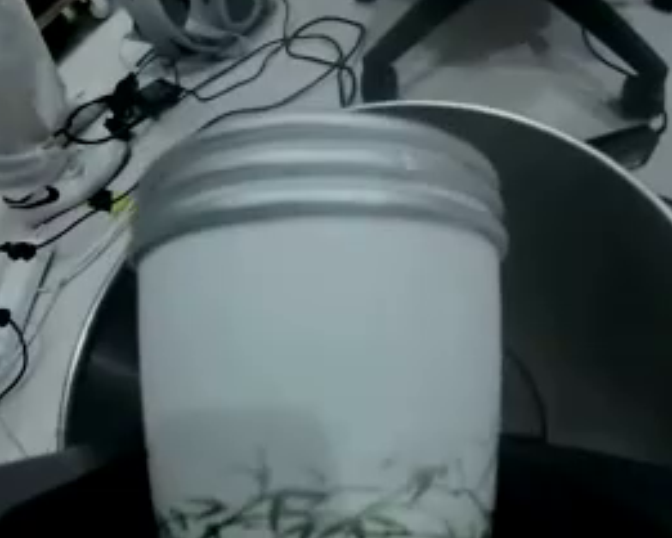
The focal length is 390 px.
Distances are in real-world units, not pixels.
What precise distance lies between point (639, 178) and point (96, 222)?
2.772ft

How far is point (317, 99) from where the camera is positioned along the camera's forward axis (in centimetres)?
61.1

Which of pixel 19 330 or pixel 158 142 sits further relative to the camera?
pixel 158 142

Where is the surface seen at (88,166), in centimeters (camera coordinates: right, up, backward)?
(-48.3, 19.7, -66.7)

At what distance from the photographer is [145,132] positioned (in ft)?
2.35

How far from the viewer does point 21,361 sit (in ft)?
1.77

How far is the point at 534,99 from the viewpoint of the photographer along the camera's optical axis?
19.68 inches

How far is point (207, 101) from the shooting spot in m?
0.70

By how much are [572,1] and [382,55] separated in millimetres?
281

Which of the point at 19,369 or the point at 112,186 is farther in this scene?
the point at 112,186

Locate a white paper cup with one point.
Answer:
(317, 343)

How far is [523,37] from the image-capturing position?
0.56m

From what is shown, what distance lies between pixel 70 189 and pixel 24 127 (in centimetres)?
16.2

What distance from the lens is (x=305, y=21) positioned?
0.75m

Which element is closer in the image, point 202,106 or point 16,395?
point 16,395

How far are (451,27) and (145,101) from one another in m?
0.64

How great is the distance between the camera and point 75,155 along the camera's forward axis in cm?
68.0

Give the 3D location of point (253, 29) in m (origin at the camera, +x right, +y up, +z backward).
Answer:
(-0.185, 0.540, -0.777)
